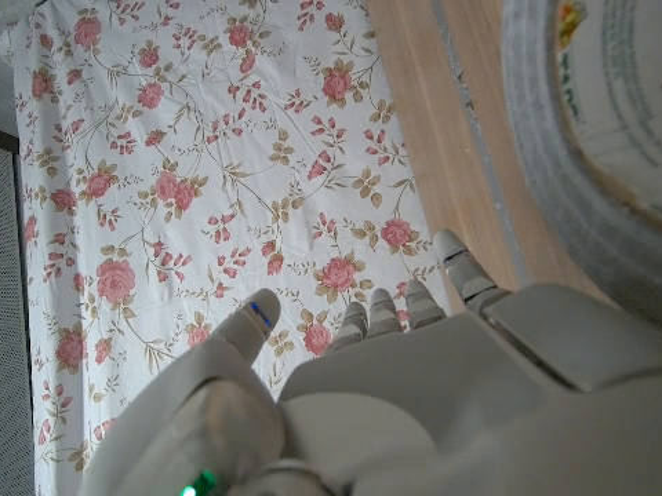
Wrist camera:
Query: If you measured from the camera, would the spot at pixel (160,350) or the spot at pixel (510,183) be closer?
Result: Looks like the spot at pixel (510,183).
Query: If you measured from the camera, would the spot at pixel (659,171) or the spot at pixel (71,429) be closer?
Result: Looks like the spot at pixel (659,171).
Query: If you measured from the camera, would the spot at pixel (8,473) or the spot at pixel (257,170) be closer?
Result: Looks like the spot at pixel (257,170).
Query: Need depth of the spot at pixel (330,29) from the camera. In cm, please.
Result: It's about 59.8 cm away.
